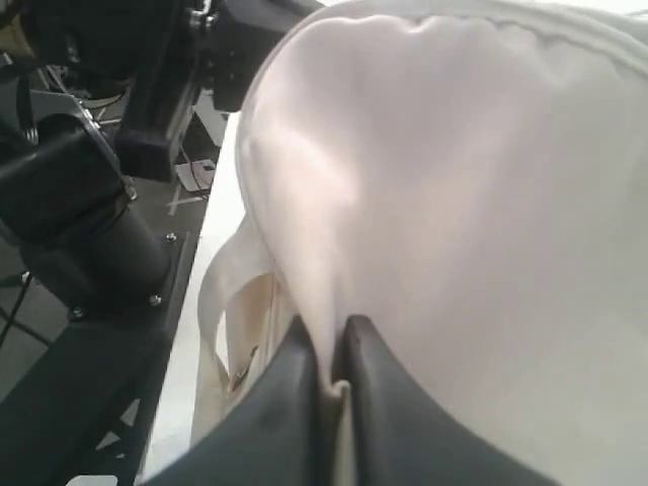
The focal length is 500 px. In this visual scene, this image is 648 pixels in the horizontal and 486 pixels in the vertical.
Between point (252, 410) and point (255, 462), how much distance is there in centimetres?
1.5

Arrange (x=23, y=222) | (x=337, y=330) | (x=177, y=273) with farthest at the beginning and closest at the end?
(x=177, y=273)
(x=23, y=222)
(x=337, y=330)

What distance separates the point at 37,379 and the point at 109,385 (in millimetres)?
75

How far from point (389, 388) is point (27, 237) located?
0.40 m

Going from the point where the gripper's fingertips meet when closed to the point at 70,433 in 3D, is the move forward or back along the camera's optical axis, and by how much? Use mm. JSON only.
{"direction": "forward", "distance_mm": 282}

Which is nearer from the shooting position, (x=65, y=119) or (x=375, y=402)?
(x=375, y=402)

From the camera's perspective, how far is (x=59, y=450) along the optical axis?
0.39 meters

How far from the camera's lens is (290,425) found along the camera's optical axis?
0.240ft

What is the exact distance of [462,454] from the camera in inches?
2.50

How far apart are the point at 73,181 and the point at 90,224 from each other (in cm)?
4.1

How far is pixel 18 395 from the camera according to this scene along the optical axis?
0.44 m

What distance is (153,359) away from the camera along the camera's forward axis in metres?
0.44

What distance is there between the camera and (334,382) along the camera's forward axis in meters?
0.10

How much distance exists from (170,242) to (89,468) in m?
0.22

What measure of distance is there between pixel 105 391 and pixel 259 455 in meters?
0.41

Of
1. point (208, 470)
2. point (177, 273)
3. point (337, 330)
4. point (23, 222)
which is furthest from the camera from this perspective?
point (177, 273)

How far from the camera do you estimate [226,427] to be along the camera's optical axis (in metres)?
0.07

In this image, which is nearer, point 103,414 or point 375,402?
point 375,402

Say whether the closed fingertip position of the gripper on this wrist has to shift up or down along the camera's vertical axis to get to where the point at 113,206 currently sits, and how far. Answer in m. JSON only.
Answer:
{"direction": "up", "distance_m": 0.049}

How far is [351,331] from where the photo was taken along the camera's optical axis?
10.5cm

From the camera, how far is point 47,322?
49.1 cm

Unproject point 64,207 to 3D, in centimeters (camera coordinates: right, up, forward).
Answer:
(-21.0, 1.3, 40.9)

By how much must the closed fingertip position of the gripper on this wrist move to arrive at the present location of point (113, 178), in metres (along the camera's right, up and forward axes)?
(-0.179, 0.071, 0.306)

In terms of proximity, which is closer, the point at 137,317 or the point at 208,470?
the point at 208,470

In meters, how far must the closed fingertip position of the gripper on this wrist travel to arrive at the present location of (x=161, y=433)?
0.32

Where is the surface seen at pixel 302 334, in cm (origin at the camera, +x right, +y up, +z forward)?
(-0.4, -2.4, 10.6)

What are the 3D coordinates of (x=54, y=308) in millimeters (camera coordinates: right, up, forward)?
(-263, -83, 493)
